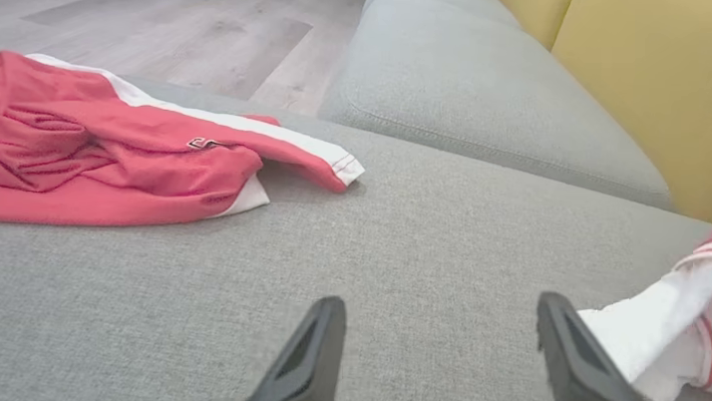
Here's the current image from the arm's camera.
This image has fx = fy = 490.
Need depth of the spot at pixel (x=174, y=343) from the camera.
The spot at pixel (x=174, y=343) is at a depth of 23.6cm.
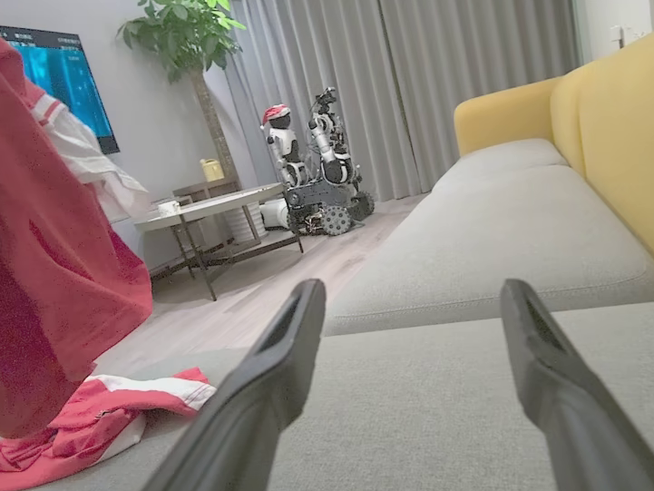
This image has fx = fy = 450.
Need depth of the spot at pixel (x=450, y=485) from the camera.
The spot at pixel (x=450, y=485) is at a depth of 27.5cm.
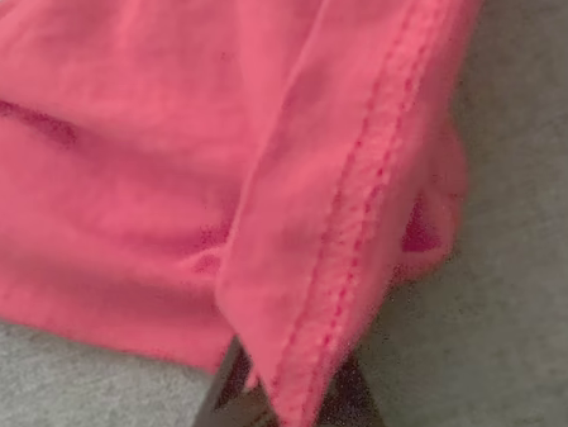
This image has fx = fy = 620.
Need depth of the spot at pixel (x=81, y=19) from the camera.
The spot at pixel (x=81, y=19) is at a depth of 12.8cm.
